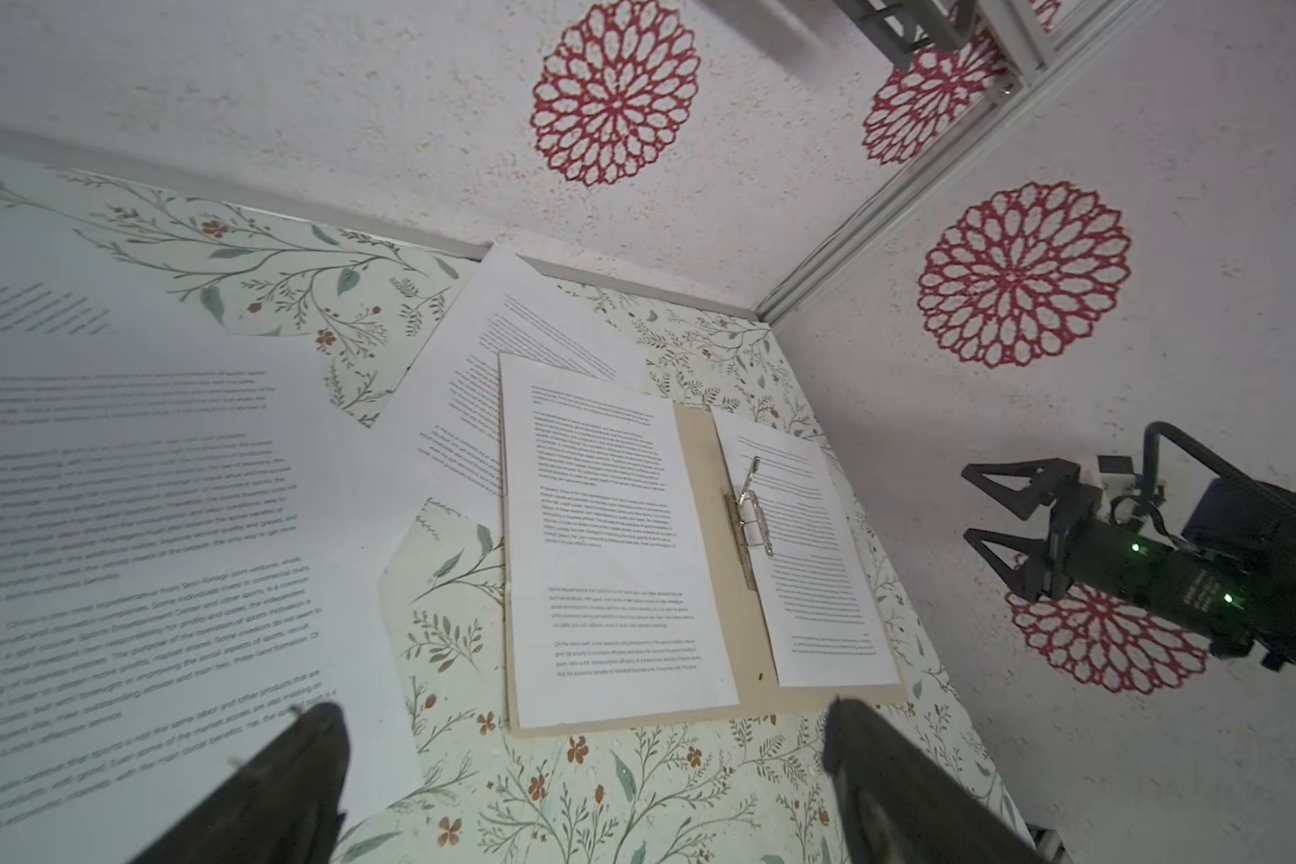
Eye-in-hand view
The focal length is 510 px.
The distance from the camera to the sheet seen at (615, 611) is 41.4 cm.
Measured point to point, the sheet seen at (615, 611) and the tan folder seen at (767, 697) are 16.8 cm apart.
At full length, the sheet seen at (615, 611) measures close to 29.3 cm.
